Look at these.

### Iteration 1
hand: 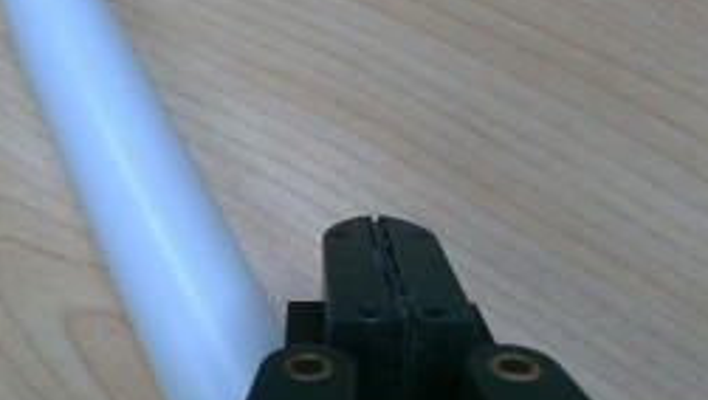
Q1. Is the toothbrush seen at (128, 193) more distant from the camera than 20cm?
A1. No.

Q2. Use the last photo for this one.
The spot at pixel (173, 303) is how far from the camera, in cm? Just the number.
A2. 11.7


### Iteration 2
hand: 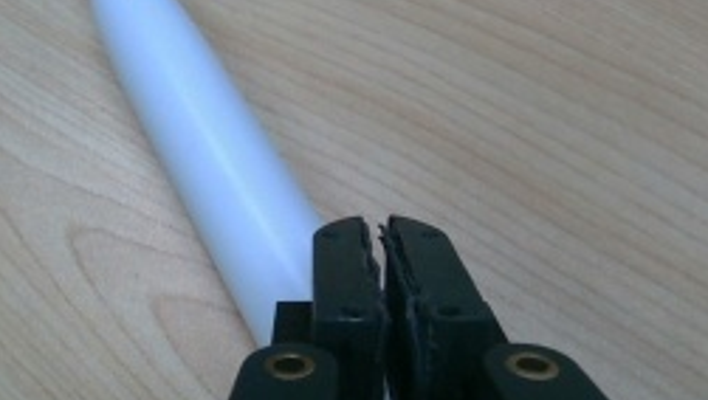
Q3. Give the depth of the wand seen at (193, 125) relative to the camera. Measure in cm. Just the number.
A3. 14.3

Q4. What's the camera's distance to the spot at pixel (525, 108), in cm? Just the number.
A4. 16.9

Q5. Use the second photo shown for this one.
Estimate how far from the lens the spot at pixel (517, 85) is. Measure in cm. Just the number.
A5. 17.2

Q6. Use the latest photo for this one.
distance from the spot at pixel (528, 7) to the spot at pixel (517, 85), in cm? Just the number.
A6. 2.9


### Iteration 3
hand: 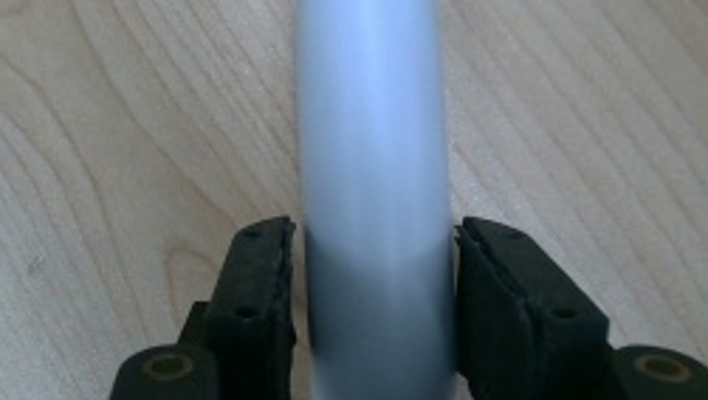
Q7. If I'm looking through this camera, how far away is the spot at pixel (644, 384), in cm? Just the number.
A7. 6.5

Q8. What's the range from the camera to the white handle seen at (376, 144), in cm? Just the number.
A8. 8.8

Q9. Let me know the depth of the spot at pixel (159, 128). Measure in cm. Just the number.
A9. 11.5

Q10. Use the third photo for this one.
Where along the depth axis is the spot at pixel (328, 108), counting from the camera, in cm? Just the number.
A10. 8.9


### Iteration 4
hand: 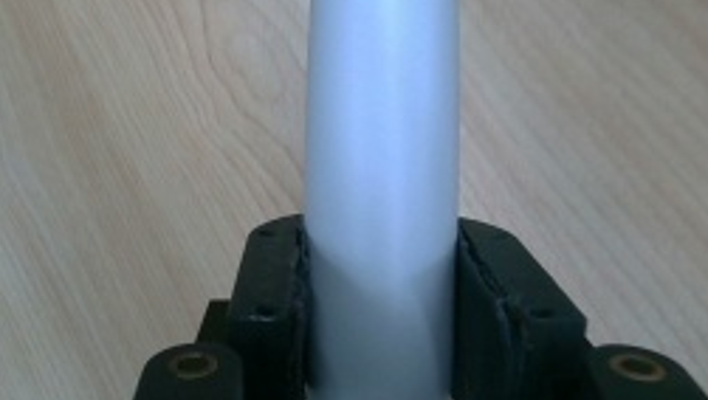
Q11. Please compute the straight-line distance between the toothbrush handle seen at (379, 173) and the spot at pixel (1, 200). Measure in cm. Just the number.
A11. 13.3

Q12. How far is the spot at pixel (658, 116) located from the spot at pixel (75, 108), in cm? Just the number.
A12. 16.3

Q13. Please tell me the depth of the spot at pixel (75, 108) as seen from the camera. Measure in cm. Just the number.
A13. 17.6

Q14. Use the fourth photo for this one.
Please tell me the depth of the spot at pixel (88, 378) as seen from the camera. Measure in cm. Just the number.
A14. 16.0

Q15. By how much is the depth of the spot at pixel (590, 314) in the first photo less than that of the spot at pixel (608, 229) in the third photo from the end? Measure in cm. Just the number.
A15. 2.0

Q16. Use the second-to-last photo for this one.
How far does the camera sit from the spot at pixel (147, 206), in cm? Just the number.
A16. 11.5

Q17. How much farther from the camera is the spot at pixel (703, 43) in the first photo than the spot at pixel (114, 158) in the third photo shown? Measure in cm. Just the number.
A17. 4.8

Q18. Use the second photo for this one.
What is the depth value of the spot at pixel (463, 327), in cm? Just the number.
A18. 7.5

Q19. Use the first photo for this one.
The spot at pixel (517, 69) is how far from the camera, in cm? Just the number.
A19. 15.8

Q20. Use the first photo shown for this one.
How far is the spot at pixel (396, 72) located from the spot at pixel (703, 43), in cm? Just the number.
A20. 8.0

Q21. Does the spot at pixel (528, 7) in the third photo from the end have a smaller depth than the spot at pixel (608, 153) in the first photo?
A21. No.

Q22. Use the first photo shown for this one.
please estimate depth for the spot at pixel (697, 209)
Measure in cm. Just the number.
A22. 14.4

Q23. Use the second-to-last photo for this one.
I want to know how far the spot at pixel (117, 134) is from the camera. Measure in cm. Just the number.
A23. 11.5

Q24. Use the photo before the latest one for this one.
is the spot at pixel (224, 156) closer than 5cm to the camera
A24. No.

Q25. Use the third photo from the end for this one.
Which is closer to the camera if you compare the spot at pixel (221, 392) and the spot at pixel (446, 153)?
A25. spot at pixel (221, 392)

